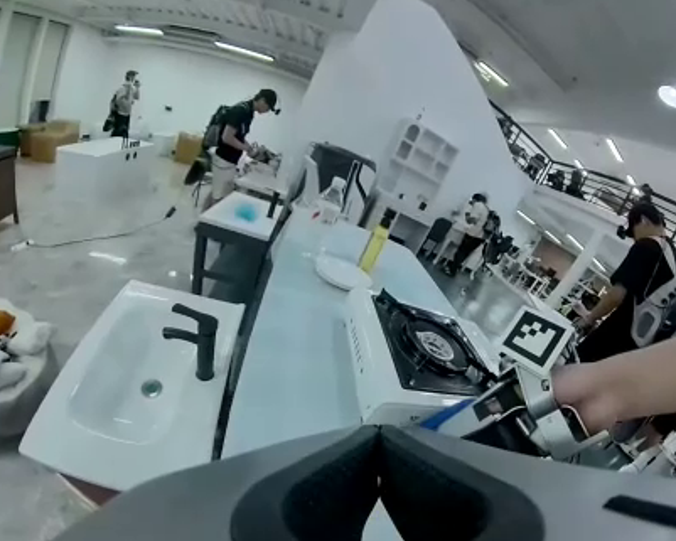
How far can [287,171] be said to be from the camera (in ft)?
9.54

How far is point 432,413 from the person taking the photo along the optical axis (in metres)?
0.28

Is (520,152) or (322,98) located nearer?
(322,98)

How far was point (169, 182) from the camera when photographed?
4004 millimetres

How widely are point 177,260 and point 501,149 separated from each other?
5010 millimetres

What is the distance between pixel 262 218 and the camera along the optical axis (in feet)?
5.48

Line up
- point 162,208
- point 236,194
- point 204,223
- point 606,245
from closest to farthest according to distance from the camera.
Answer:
point 204,223 < point 236,194 < point 162,208 < point 606,245

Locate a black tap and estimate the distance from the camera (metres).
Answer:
[206,353], 0.537 metres

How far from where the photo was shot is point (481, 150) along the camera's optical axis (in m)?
3.67

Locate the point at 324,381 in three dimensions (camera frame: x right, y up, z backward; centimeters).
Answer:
(-2.3, -16.6, -35.7)

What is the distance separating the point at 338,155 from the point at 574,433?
267.2 cm

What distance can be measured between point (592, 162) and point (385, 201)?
7.11 m

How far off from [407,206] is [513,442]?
12.232 ft

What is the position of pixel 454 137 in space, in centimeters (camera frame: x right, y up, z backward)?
(175.9, 215.7, -353.4)

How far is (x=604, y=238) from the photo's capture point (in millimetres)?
3606

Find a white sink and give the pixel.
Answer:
[118, 381]

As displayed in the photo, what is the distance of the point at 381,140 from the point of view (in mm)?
3492

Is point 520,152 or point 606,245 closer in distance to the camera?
point 606,245

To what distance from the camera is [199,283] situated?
1514mm
